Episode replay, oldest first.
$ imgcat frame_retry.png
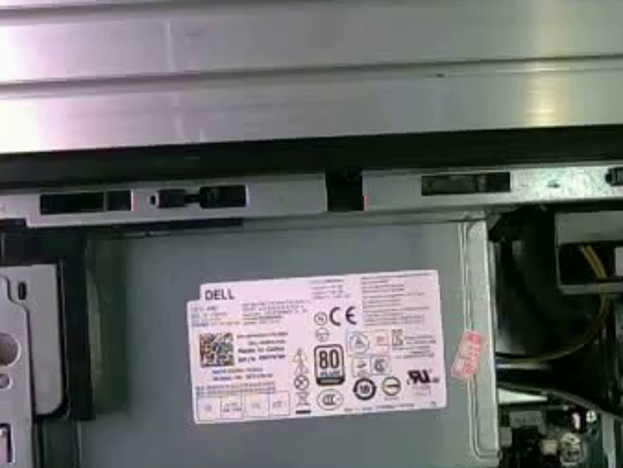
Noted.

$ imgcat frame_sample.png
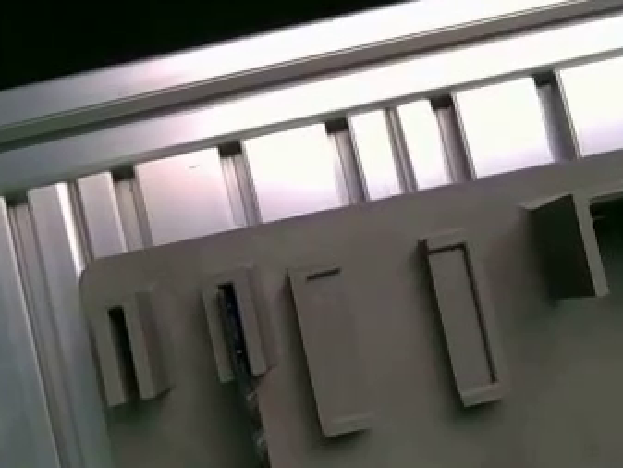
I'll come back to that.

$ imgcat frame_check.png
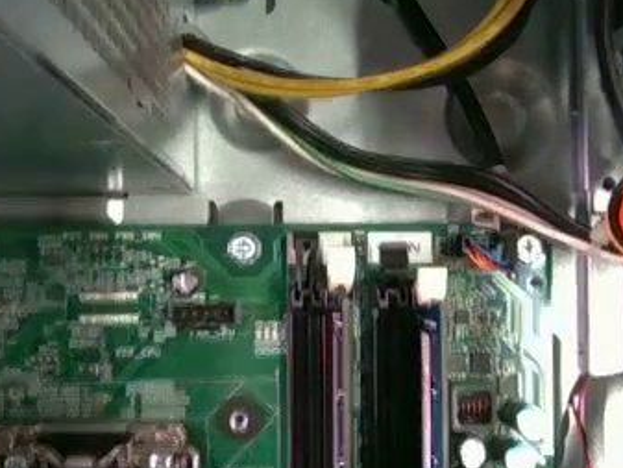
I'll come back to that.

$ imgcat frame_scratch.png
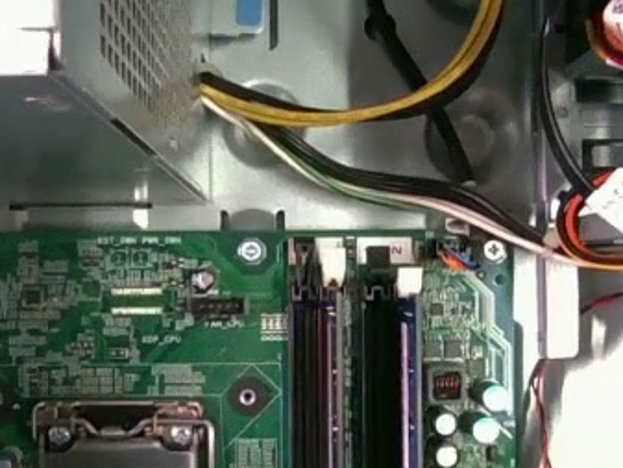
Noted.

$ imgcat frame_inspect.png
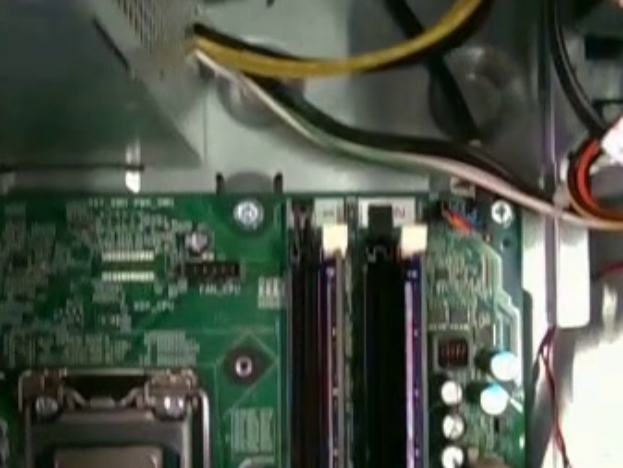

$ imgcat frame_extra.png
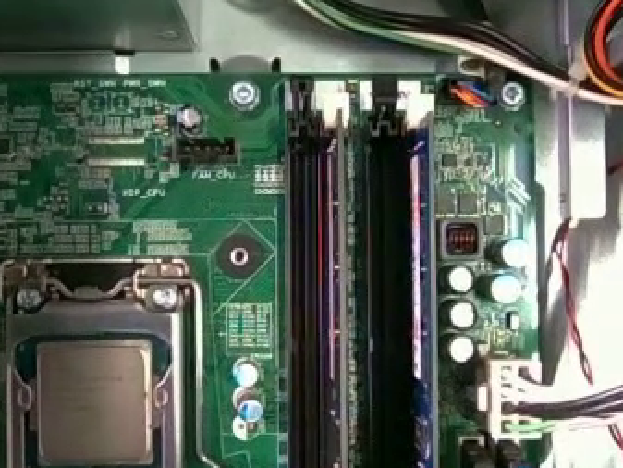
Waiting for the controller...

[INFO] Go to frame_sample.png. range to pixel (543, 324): 0.26 metres
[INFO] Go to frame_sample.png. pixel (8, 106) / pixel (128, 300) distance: 0.09 metres
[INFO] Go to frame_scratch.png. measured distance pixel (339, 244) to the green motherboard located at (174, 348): 0.06 metres
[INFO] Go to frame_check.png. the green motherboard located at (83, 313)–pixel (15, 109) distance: 0.10 metres
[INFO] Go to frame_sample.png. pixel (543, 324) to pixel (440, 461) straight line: 0.06 metres
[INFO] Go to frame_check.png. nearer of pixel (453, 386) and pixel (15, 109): pixel (15, 109)
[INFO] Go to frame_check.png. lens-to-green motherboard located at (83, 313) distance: 0.18 metres
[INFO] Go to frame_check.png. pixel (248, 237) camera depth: 0.18 metres
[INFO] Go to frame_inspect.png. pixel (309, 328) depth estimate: 0.21 metres
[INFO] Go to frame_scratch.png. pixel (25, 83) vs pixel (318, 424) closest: pixel (25, 83)
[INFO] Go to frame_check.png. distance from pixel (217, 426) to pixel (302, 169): 0.07 metres
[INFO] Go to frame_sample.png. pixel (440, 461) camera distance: 0.25 metres
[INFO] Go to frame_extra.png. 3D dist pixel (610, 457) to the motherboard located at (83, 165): 0.17 metres
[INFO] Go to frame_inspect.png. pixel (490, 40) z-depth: 0.23 metres
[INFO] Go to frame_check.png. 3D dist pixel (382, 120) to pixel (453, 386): 0.07 metres
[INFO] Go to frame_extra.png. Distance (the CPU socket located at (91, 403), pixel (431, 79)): 0.12 metres
